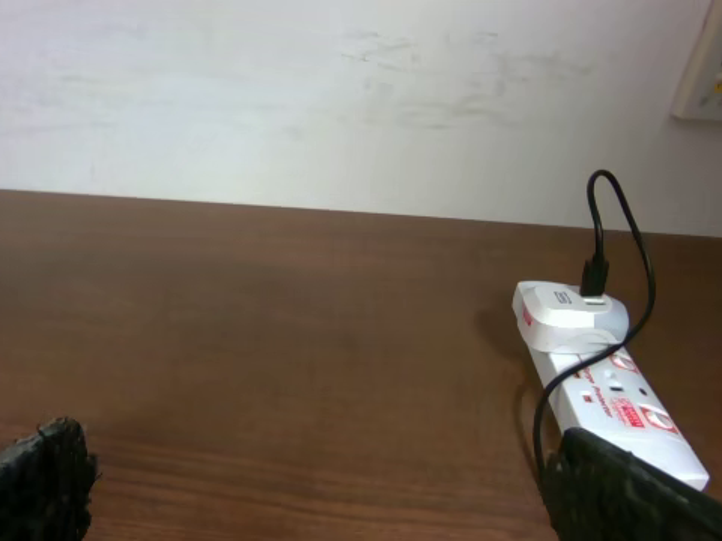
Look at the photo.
Input: Distance of point 101,388 from the lens? Round it.
Output: 33cm
Input: Distance from point 268,248 to point 226,233? Round it.
Output: 6cm
Input: Based on this photo, what's the distance between point 274,430 and point 155,355? Round it.
Output: 12cm
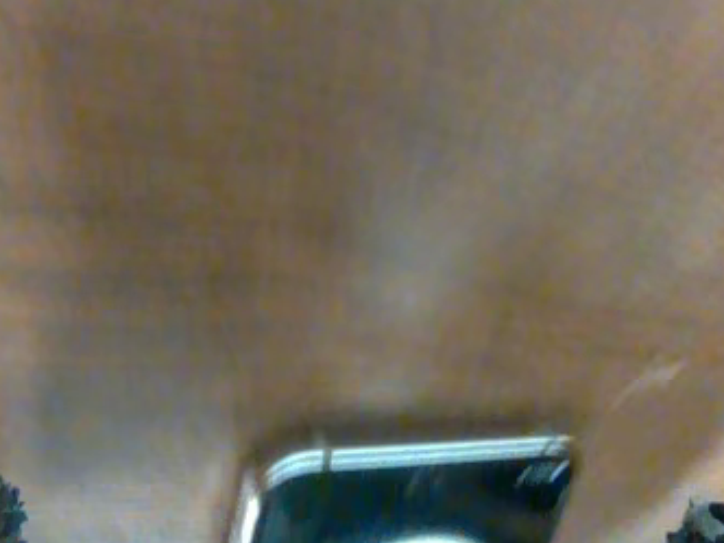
Input: Distance of point 701,469 from the lens? Round it.
Output: 18cm
Input: Distance from point 16,376 to point 714,350? Round it.
Output: 15cm
Input: Based on this photo, what's the distance between point 402,44 and point 701,469? Round it.
Output: 14cm
